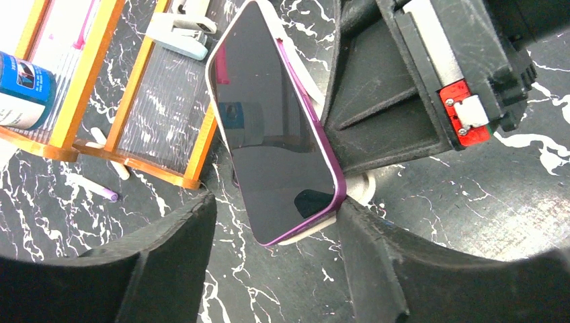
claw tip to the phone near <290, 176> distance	0.6 inches
